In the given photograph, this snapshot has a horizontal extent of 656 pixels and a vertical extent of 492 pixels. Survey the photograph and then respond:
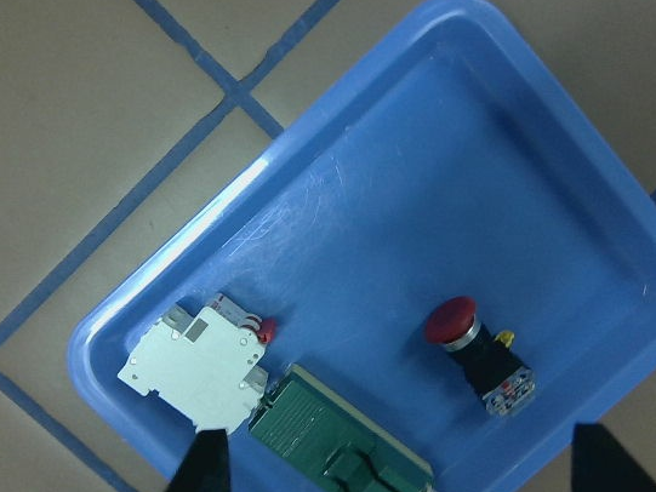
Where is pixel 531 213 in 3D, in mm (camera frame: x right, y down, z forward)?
(132, -21, 357)

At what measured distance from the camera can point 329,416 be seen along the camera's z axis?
34.2cm

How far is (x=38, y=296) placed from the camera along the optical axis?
354 millimetres

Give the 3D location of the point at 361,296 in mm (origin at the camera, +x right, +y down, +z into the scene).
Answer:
(22, 33, 363)

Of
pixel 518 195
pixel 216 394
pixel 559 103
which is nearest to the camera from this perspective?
pixel 559 103

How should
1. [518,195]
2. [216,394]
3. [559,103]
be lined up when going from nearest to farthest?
[559,103], [216,394], [518,195]

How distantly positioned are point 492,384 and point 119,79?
28.8cm

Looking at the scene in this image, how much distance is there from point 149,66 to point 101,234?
0.346 ft

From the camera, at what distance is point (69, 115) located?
0.337 meters

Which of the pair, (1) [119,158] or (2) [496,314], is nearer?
(1) [119,158]

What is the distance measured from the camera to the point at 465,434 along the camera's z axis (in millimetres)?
382

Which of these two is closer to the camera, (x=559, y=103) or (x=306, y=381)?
(x=559, y=103)

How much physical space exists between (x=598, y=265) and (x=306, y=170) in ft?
0.665

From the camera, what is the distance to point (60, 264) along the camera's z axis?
35.1 centimetres

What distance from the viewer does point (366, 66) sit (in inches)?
12.04

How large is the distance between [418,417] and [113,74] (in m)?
0.290

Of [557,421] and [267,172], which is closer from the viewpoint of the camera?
[267,172]

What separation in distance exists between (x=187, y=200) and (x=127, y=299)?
0.069m

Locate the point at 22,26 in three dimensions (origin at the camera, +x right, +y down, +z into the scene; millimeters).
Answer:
(-176, -127, 328)

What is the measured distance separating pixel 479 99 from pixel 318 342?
18.4 cm

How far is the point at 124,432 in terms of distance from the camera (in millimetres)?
335

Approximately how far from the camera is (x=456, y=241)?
35.8 centimetres

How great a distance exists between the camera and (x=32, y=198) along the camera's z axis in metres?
0.344
